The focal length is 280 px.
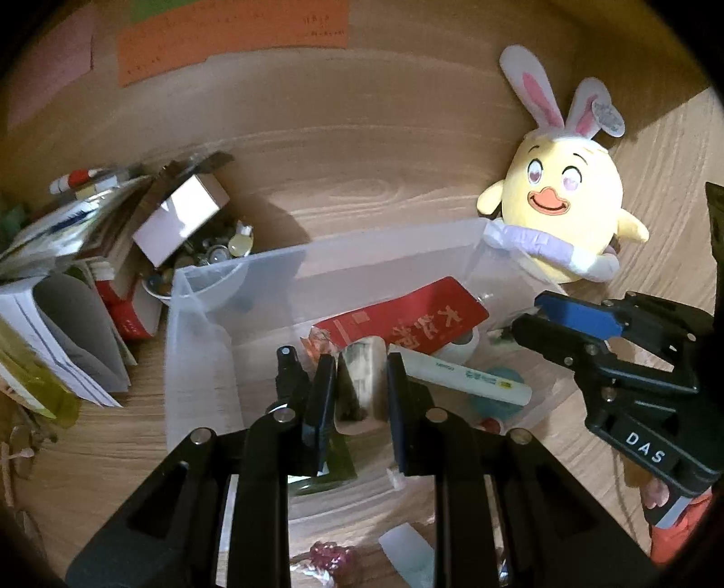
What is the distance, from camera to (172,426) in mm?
88

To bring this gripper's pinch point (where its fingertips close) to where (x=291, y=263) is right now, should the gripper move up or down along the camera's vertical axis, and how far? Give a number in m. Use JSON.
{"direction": "up", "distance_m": 0.055}

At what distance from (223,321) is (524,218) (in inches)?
11.89

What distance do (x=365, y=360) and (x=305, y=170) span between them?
205 mm

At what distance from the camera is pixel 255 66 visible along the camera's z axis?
160mm

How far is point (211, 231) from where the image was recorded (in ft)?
0.680

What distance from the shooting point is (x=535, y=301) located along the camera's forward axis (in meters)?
0.146

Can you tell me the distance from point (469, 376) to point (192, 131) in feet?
0.949

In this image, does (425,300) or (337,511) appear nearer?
(337,511)

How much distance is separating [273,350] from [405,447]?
0.161 m

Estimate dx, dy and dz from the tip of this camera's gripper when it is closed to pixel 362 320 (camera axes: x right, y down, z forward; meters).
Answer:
(0.000, -0.016, 0.064)

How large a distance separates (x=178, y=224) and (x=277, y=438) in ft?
0.568

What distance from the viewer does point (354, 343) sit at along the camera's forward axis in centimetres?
12.1

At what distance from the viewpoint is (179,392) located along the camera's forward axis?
104mm

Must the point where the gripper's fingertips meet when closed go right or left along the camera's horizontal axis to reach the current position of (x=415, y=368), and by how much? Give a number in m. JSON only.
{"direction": "right", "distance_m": 0.032}

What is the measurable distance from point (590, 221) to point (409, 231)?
7.51 inches

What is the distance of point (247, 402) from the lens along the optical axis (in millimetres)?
176

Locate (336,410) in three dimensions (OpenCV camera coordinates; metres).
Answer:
(-0.010, 0.047, 0.106)

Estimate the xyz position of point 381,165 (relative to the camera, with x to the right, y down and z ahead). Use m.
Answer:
(0.020, -0.132, 0.267)

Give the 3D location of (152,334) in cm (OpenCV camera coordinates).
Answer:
(-18.1, 3.5, 18.9)

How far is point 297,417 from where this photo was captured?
0.079m

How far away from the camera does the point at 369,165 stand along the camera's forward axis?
0.263 meters

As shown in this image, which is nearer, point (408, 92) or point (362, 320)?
point (362, 320)

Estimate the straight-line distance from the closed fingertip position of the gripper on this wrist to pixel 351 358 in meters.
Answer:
0.016

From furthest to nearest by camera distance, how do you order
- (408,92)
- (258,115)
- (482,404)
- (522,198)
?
1. (522,198)
2. (408,92)
3. (258,115)
4. (482,404)

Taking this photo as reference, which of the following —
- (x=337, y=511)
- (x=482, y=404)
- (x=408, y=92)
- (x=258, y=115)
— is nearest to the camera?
(x=337, y=511)

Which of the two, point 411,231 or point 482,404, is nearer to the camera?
point 482,404
